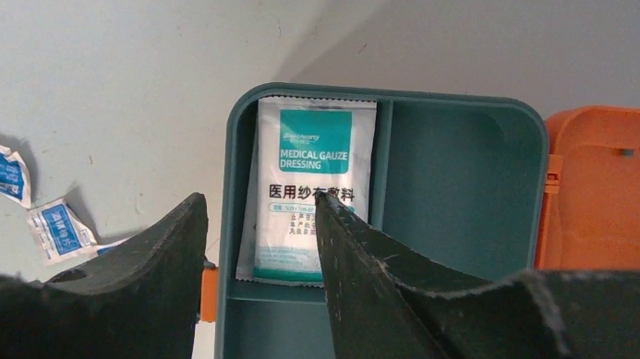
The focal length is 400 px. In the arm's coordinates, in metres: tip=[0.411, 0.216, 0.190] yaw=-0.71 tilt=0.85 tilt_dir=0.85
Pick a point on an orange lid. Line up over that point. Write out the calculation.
Orange lid: pixel (594, 228)
Going straight down, the gripper lands at: (259, 182)
Error right in the image ≈ 0.219 m
Error up in the image ≈ -0.034 m
Image right, in the arm's axes = (cos(yaw), sin(yaw)) = (cos(-0.71), sin(-0.71)) = (0.758, -0.652)
Image up, in the arm's axes = (-sin(yaw), cos(yaw)) = (0.652, 0.758)
Move = error right · image right + error up · image up = 0.219 · (0.758, -0.652) + (-0.034) · (0.652, 0.758) = (0.144, -0.169) m
Target = tip + move = (0.411, 0.216) + (0.144, -0.169) = (0.555, 0.047) m
Length of the move = √(0.144² + (-0.169)²) = 0.222 m
Lined up to begin with (within 0.02 m)? 0.222 ≥ 0.02, so no
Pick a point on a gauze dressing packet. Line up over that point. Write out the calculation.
Gauze dressing packet: pixel (314, 131)
Going straight down, the gripper lands at: (259, 182)
Error right in the image ≈ 0.028 m
Error up in the image ≈ 0.026 m
Image right, in the arm's axes = (cos(yaw), sin(yaw)) = (cos(-0.71), sin(-0.71)) = (0.758, -0.652)
Image up, in the arm's axes = (-sin(yaw), cos(yaw)) = (0.652, 0.758)
Move = error right · image right + error up · image up = 0.028 · (0.758, -0.652) + 0.026 · (0.652, 0.758) = (0.038, 0.001) m
Target = tip + move = (0.411, 0.216) + (0.038, 0.001) = (0.449, 0.217) m
Length of the move = √(0.038² + 0.001²) = 0.038 m
Lined up to begin with (within 0.02 m)? 0.038 ≥ 0.02, so no
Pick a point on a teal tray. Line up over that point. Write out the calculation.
Teal tray: pixel (461, 147)
Going straight down, the gripper lands at: (259, 182)
Error right in the image ≈ 0.109 m
Error up in the image ≈ 0.019 m
Image right, in the arm's axes = (cos(yaw), sin(yaw)) = (cos(-0.71), sin(-0.71)) = (0.758, -0.652)
Image up, in the arm's axes = (-sin(yaw), cos(yaw)) = (0.652, 0.758)
Move = error right · image right + error up · image up = 0.109 · (0.758, -0.652) + 0.019 · (0.652, 0.758) = (0.095, -0.057) m
Target = tip + move = (0.411, 0.216) + (0.095, -0.057) = (0.506, 0.159) m
Length of the move = √(0.095² + (-0.057)²) = 0.111 m
Lined up to begin with (within 0.02 m)? 0.111 ≥ 0.02, so no
